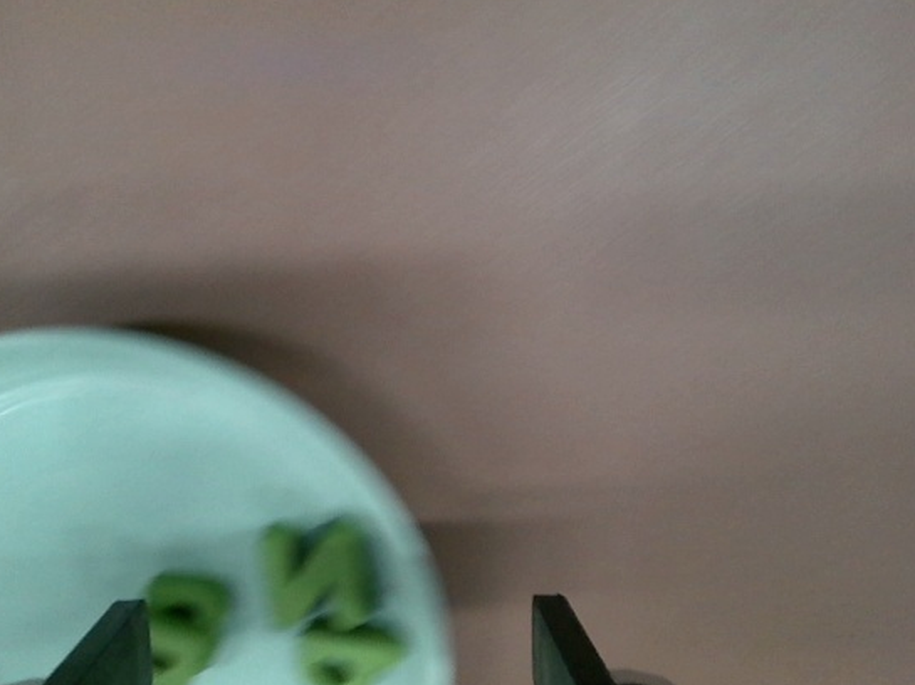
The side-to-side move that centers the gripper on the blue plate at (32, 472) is 97 mm left.
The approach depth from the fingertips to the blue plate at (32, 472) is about 38 mm.
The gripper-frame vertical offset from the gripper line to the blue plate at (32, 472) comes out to 24 mm up.
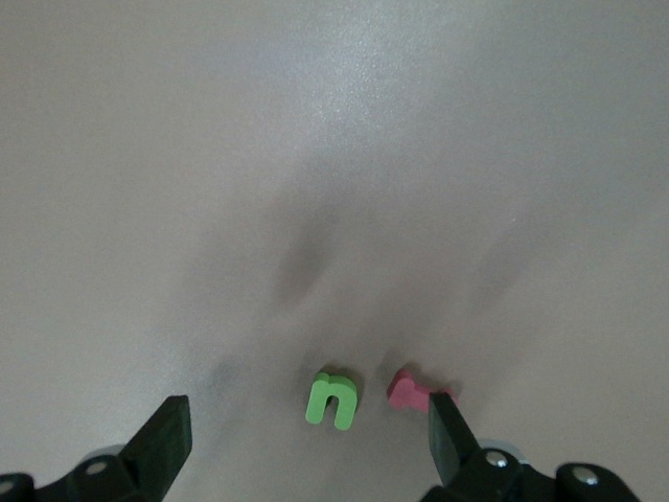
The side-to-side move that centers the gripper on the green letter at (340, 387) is 13 mm right.
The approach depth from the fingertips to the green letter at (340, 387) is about 31 mm.
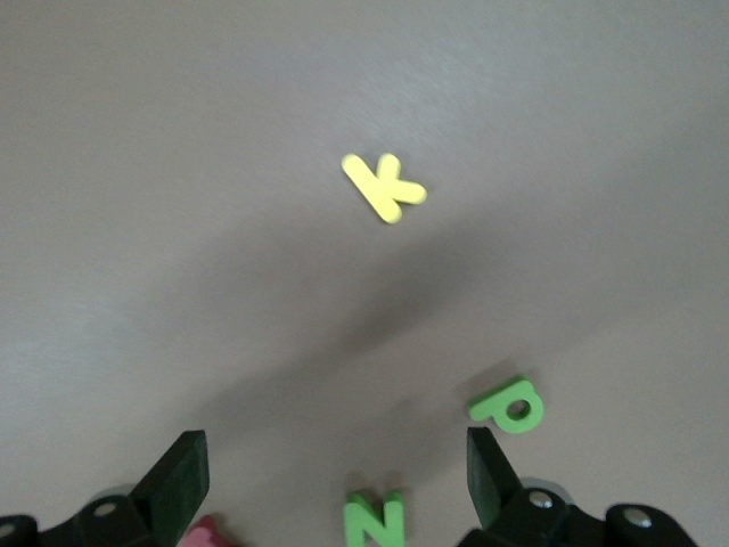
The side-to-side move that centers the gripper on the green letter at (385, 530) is 21 mm right.
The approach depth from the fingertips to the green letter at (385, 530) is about 48 mm.
